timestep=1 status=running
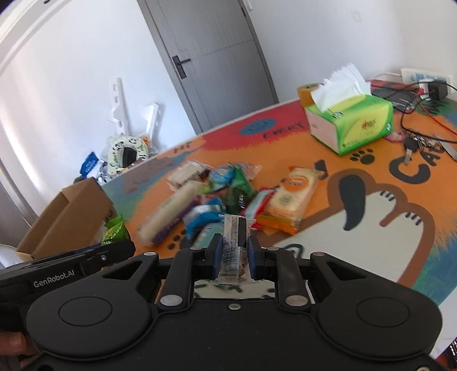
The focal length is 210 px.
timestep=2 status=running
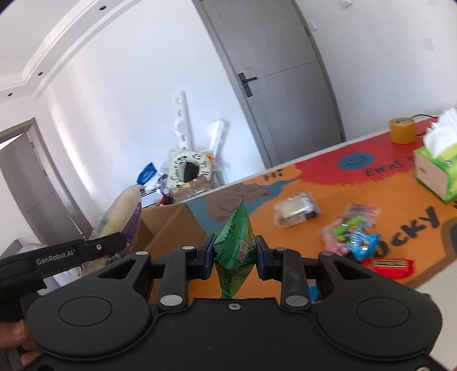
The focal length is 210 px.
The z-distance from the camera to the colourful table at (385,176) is 1 foot.
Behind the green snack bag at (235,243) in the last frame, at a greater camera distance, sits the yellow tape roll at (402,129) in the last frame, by 1 foot.
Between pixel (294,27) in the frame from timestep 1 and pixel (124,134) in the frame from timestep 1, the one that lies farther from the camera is pixel (124,134) in the frame from timestep 1.
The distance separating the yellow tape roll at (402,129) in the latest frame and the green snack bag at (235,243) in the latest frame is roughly 2 feet.
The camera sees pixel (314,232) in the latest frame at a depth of 1 foot.
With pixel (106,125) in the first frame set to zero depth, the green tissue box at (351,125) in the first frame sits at -5 feet.
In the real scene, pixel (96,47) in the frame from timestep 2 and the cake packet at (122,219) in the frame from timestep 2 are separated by 8 feet, point to point.
